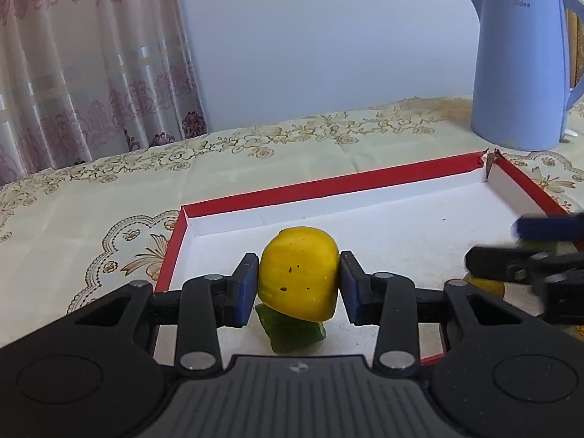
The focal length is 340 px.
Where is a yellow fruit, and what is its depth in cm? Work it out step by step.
Location: (299, 263)
Endpoints: (295, 317), (302, 227)
Size in pixels = √((302 − 295)² + (317 − 227)²) = 90 px
Real size ≈ 4.0 cm
Depth = focal length × real size ÷ size in pixels = 340 × 4.0 ÷ 90 = 15.1 cm
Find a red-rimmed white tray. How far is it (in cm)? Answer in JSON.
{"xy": [413, 220], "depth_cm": 29.5}
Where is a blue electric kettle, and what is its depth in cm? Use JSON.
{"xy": [524, 95], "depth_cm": 37.0}
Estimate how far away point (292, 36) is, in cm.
106.7
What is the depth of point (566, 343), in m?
0.050
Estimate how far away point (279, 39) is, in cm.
108.5
